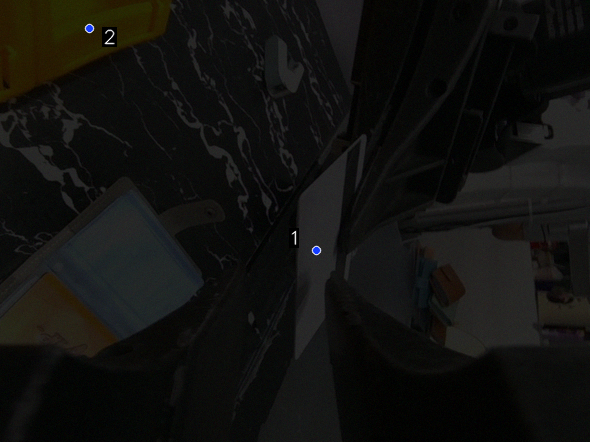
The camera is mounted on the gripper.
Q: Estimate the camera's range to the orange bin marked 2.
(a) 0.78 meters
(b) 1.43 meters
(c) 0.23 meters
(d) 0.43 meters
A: c
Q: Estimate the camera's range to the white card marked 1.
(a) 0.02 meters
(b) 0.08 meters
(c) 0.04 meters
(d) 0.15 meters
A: d
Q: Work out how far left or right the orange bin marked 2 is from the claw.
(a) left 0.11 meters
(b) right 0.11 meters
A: a
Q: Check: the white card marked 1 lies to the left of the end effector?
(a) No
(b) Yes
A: a
